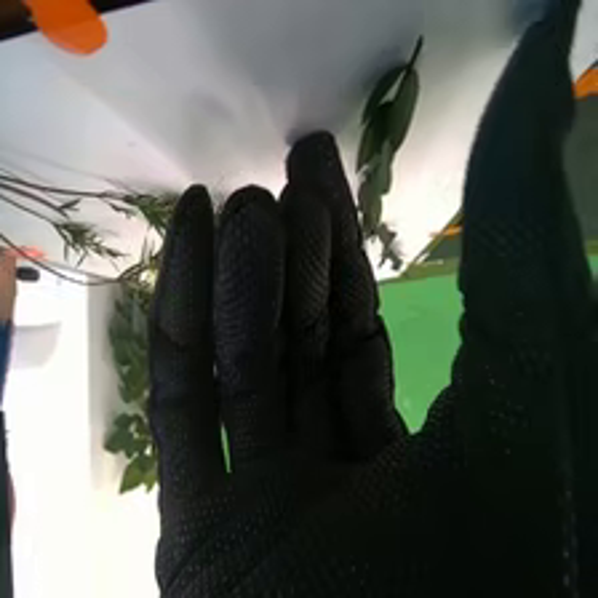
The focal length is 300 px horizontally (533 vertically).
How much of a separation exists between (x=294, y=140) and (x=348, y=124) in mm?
24

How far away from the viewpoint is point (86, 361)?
2.785 metres

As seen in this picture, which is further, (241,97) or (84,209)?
(84,209)

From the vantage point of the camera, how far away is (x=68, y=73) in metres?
0.090

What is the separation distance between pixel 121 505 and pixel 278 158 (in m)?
3.373

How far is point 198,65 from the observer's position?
3.73 inches

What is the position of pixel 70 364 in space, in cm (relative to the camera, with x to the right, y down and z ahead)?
(-211.3, 34.7, 273.2)

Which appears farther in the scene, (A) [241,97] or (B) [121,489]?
(B) [121,489]

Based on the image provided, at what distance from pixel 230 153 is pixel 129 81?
0.047 metres

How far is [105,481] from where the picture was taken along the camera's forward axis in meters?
2.773

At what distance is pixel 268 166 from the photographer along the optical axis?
0.494 feet

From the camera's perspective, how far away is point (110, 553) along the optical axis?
2.735 metres

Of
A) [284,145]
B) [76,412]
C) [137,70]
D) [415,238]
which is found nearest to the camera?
[137,70]

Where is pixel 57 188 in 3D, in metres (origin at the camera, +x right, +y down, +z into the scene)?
(-0.115, -0.029, 0.141)

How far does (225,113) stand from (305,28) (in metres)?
0.040

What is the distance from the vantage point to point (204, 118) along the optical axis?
11.5cm

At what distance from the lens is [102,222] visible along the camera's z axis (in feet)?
0.580

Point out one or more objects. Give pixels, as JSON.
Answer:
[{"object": "leafy sprig", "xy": [388, 134]}]
